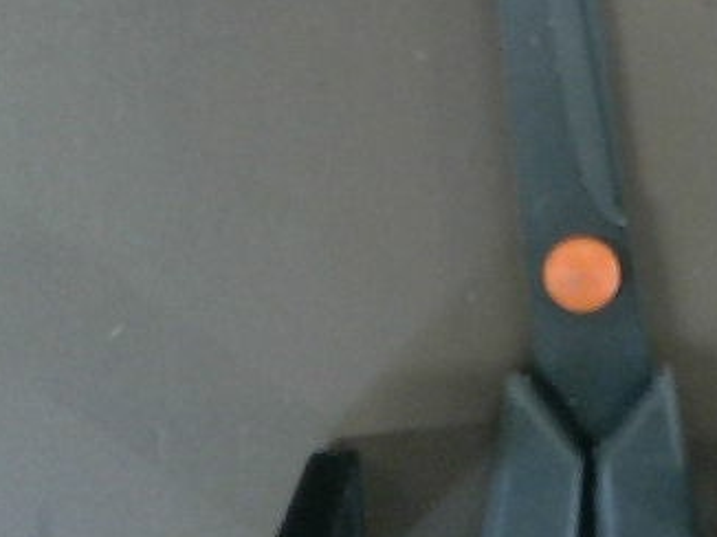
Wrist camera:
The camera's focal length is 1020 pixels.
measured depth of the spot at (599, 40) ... 0.131 m.
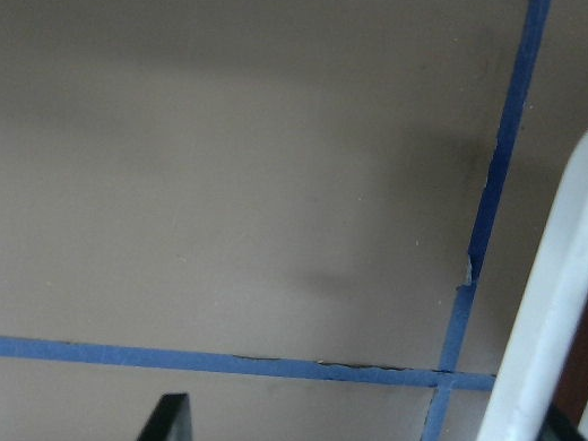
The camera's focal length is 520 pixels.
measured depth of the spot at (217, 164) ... 0.235 m.
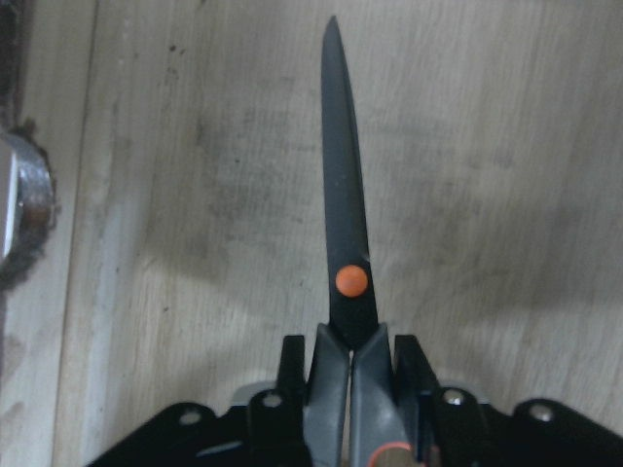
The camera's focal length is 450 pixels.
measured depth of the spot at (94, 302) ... 0.139 m.
